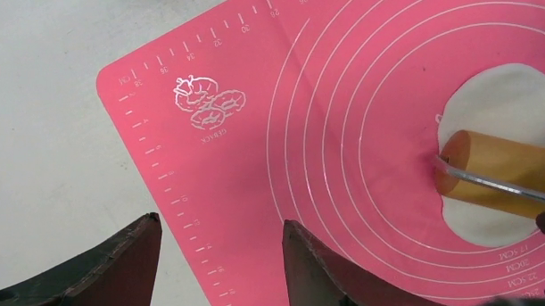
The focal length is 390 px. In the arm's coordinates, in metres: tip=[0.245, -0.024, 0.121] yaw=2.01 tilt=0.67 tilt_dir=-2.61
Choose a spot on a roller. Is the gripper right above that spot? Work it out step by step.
Roller: at (532, 167)
Where the gripper would land: (239, 171)
Offset right in the image ≈ 0.154 m
Offset up in the image ≈ 0.015 m
Image right, in the arm's axes = (cos(yaw), sin(yaw)) = (cos(2.01), sin(2.01)) = (-0.425, 0.905)
Image up, in the arm's axes = (-sin(yaw), cos(yaw)) = (-0.905, -0.425)
Move = offset right · image right + offset up · image up = 0.154 · (-0.425, 0.905) + 0.015 · (-0.905, -0.425) = (-0.079, 0.133) m
Target = tip + move = (0.245, -0.024) + (-0.079, 0.133) = (0.166, 0.109) m
Distance to move = √((-0.079)² + 0.133²) = 0.155 m
Lined up (within 0.02 m)? 0.155 ≥ 0.02, so no
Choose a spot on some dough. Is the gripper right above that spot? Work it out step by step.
Dough: at (506, 104)
Where the gripper would land: (239, 171)
Offset right in the image ≈ 0.165 m
Offset up in the image ≈ 0.046 m
Image right, in the arm's axes = (cos(yaw), sin(yaw)) = (cos(2.01), sin(2.01)) = (-0.425, 0.905)
Image up, in the arm's axes = (-sin(yaw), cos(yaw)) = (-0.905, -0.425)
Move = offset right · image right + offset up · image up = 0.165 · (-0.425, 0.905) + 0.046 · (-0.905, -0.425) = (-0.112, 0.130) m
Target = tip + move = (0.245, -0.024) + (-0.112, 0.130) = (0.133, 0.106) m
Distance to move = √((-0.112)² + 0.130²) = 0.172 m
Lined up (within 0.02 m)? 0.172 ≥ 0.02, so no
